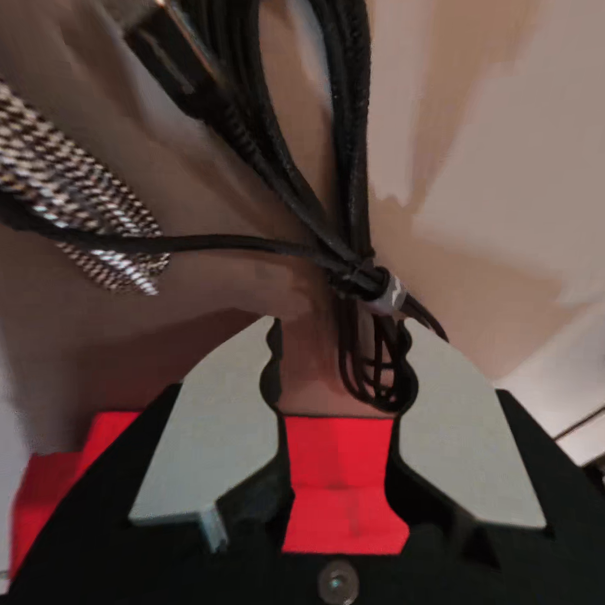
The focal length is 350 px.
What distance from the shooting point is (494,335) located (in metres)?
0.203

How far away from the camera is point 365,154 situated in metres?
0.116

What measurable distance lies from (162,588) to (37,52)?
11.8cm

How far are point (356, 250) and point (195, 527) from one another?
0.100 meters

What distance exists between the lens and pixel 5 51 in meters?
0.098

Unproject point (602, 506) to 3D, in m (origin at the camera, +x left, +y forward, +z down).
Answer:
(-0.057, 0.055, 0.038)

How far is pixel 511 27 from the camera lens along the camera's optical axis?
0.104 meters

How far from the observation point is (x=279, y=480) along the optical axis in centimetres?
7.0

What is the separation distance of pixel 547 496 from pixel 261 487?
5.5 cm

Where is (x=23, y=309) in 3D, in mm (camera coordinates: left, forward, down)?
(103, 146, 5)

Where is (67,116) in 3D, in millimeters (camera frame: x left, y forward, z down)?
(61, 108, -48)

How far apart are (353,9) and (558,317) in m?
0.199

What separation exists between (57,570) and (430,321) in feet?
0.504

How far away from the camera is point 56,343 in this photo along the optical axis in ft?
0.522

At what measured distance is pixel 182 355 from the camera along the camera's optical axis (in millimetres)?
175

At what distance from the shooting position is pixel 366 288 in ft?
0.450

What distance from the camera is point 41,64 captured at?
10.0cm
